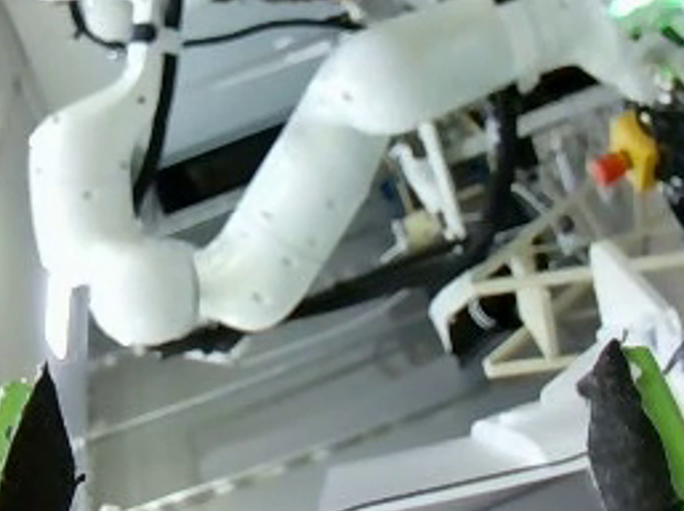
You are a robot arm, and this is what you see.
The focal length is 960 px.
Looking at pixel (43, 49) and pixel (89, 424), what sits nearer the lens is pixel (89, 424).
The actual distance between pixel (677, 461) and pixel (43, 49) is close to 5.76 m.
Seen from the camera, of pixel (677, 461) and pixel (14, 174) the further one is pixel (14, 174).
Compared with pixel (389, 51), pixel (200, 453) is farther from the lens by 3.22 m.
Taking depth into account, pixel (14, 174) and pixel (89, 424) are 1.33 m apart.
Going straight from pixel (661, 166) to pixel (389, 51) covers 0.42 m.
